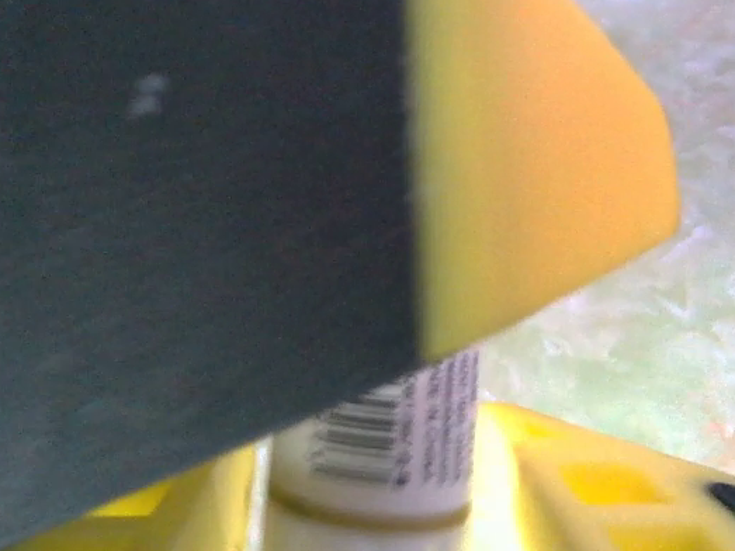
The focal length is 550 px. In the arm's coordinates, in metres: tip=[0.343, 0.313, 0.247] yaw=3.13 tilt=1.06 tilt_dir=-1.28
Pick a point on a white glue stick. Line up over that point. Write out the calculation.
White glue stick: at (382, 457)
Where the gripper would land: (364, 433)
Gap right in the image ≈ 0.020 m
Gap up in the image ≈ -0.010 m
Image right, in the arm's axes = (cos(yaw), sin(yaw)) = (cos(3.13), sin(3.13)) = (-1.000, 0.012)
Image up, in the arm's axes = (-sin(yaw), cos(yaw)) = (-0.012, -1.000)
Move = gap right × image right + gap up × image up = 0.020 × (-1.000, 0.012) + (-0.010) × (-0.012, -1.000) = (-0.020, 0.010) m
Target = tip + move = (0.343, 0.313) + (-0.020, 0.010) = (0.323, 0.323) m
Distance to move = √((-0.020)² + 0.010²) = 0.022 m
Lined up to begin with (within 0.02 m)? 0.022 ≥ 0.02, so no
